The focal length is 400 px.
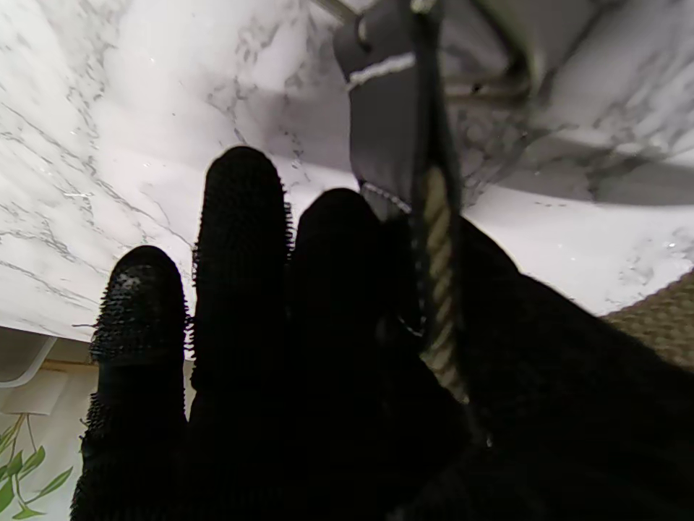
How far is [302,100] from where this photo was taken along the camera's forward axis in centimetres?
11.2

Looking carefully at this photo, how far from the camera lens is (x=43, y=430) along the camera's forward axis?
482mm

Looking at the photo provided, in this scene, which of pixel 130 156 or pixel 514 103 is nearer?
pixel 514 103

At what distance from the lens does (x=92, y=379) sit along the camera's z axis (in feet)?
1.74

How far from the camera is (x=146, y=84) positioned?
112mm

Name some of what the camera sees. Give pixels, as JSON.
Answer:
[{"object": "strap", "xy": [441, 247]}]

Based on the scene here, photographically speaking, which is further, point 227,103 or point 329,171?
point 329,171

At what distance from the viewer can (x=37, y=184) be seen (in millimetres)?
163

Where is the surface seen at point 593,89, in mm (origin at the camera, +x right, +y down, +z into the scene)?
(61, -42, 102)

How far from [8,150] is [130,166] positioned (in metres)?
0.05

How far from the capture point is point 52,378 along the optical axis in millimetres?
527

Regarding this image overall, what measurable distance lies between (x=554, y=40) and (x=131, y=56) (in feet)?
0.35

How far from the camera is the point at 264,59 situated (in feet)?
0.33

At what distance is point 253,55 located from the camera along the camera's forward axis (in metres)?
0.10

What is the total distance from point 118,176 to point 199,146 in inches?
1.83

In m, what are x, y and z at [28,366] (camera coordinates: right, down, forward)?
(-0.457, 0.152, 0.531)

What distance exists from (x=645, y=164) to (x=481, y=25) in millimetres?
71

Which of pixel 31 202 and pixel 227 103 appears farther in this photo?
pixel 31 202
